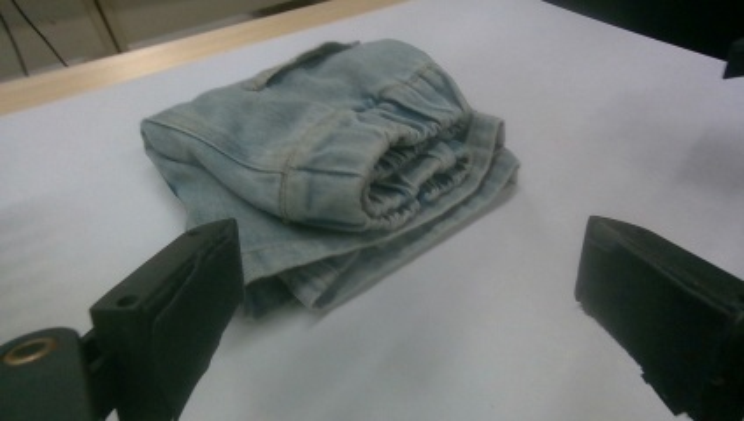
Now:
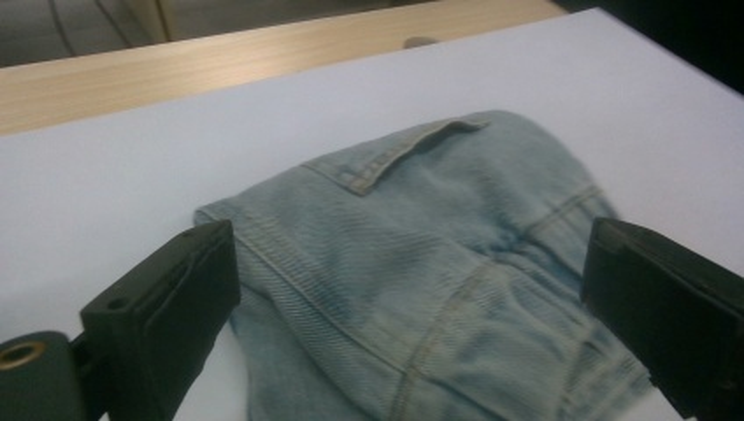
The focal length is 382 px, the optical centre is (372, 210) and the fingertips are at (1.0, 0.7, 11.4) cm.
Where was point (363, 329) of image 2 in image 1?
[258, 160]
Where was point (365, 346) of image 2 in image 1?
[259, 168]
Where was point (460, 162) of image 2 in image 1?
[333, 65]
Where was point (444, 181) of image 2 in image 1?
[322, 79]
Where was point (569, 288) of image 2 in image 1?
[410, 119]
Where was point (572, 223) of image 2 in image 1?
[416, 87]
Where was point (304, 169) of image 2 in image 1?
[218, 86]
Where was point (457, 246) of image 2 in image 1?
[322, 104]
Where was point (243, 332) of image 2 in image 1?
[181, 191]
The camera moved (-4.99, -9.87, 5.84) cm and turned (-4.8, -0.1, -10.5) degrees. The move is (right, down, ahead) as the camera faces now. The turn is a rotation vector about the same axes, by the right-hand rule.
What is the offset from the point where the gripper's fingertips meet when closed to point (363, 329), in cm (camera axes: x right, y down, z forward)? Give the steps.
Same point in image 1: (258, 160)
Lens distortion: small
With the camera's turn undone = (258, 160) rotated by (4.8, 0.1, 10.5) degrees = (271, 107)
Disparity in y = 107 − 329 = -222 px
Pixels from centre = 107 − 210 = -103 px
Depth = (focal length × move down − pixels from centre × move ahead) ÷ disparity = (382 × (-9.87) − (-103) × 5.84) ÷ (-222) = (-3770.34 − (-601.52)) ÷ (-222) = -3168.82 ÷ (-222) = 14.3 cm
Right of the camera = (x − centre x) × depth ÷ focal length = (363 − 372) × 14.3 ÷ 382 = -0.3 cm
Down from the camera = (y − centre y) × depth ÷ focal length = (329 − 210) × 14.3 ÷ 382 = 4.5 cm
Offset = (right, down, depth) − fingertips = (-0.3, 4.5, 14.3) − (1.0, 0.7, 11.4) = (-1.3, 3.8, 2.9) cm
Between the fingers? no
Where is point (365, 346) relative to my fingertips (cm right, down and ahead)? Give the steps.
Same point in image 1: (259, 168)
Lens distortion: small
With the camera's turn undone = (259, 168) rotated by (4.8, 0.1, 10.5) degrees = (271, 115)
Disparity in y = 115 − 346 = -231 px
Pixels from centre = 115 − 210 = -95 px
Depth = (focal length × move down − pixels from centre × move ahead) ÷ disparity = (382 × (-9.87) − (-95) × 5.84) ÷ (-231) = (-3770.34 − (-554.8)) ÷ (-231) = -3215.54 ÷ (-231) = 13.9 cm
Right of the camera = (x − centre x) × depth ÷ focal length = (365 − 372) × 13.9 ÷ 382 = -0.3 cm
Down from the camera = (y − centre y) × depth ÷ focal length = (346 − 210) × 13.9 ÷ 382 = 4.9 cm
Offset = (right, down, depth) − fingertips = (-0.3, 4.9, 13.9) − (1.0, 0.7, 11.4) = (-1.3, 4.2, 2.5) cm
Between the fingers? no
